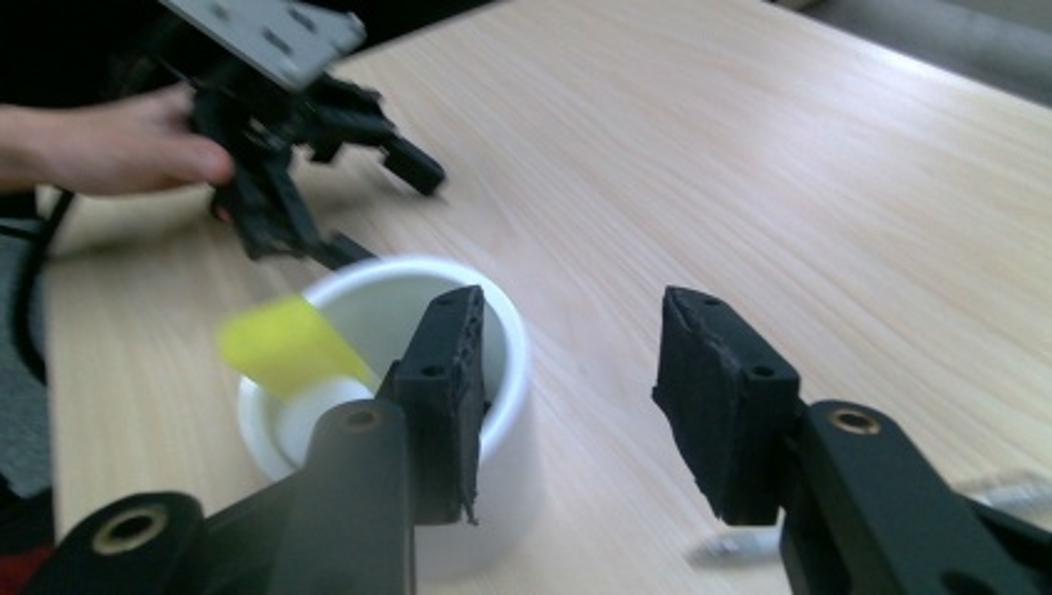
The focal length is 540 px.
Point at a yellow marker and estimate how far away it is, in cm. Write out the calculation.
Location: (284, 345)
Opposite edges: (267, 390), (331, 325)
Apparent size = √((331 - 267)² + (390 - 325)²) = 91 px
True size ≈ 2.3 cm
Distance from the camera = focal length · true size / apparent size = 540 · 2.3 / 91 = 13.6 cm
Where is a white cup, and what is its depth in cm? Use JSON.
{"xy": [373, 296], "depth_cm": 18.9}
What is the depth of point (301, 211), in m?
0.274
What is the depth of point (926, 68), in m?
0.399
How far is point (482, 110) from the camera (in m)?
0.416
